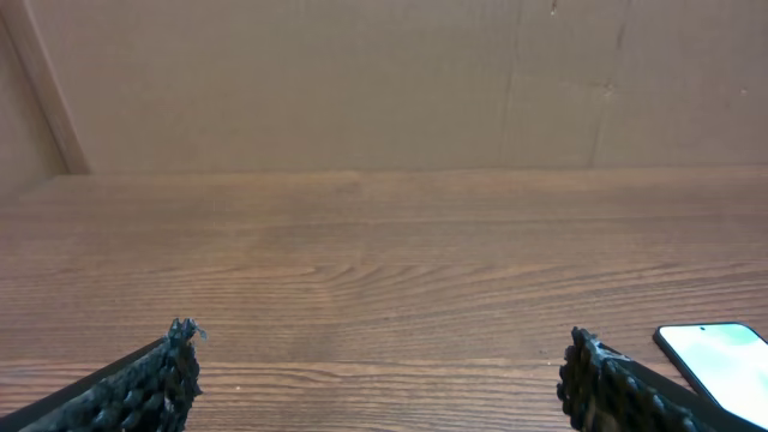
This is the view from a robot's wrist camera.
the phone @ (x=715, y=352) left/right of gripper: right
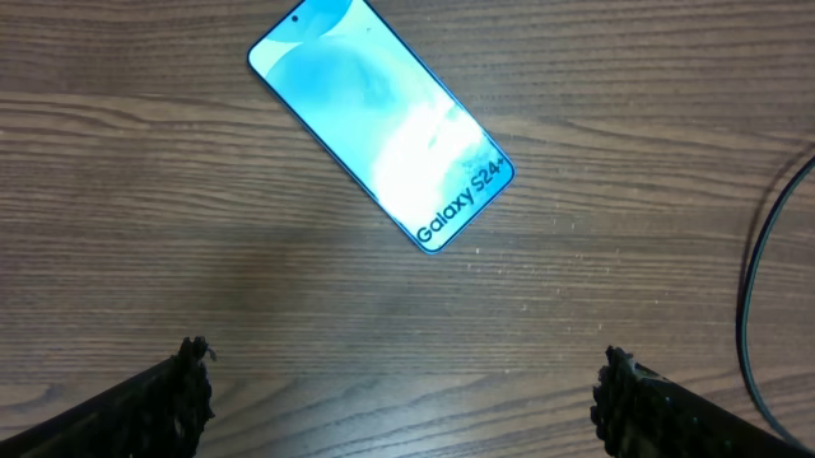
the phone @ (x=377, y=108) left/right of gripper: left
